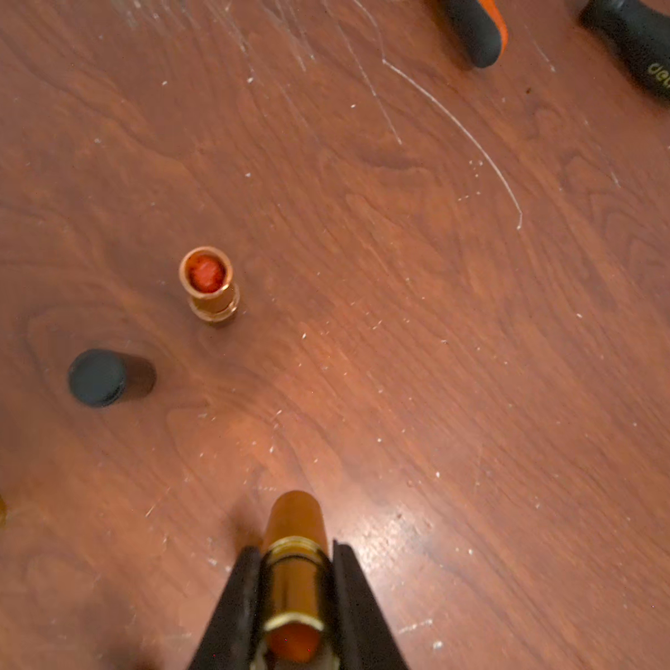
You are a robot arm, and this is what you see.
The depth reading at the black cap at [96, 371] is 135 millimetres.
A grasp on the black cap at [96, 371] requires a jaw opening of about 20 millimetres.
